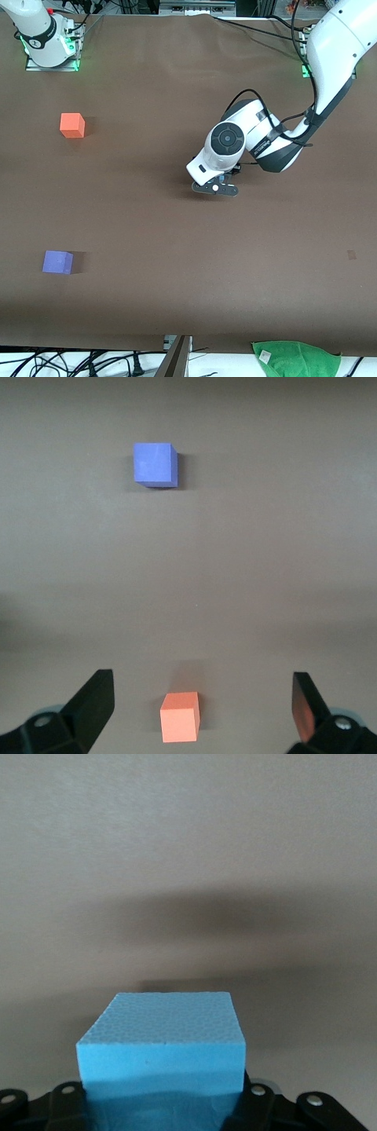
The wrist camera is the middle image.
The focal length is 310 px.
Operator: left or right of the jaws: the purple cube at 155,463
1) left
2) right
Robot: 1
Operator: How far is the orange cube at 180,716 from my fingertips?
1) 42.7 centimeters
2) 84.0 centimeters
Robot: 1
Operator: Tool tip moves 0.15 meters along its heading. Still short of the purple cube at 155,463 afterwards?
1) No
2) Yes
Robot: 2
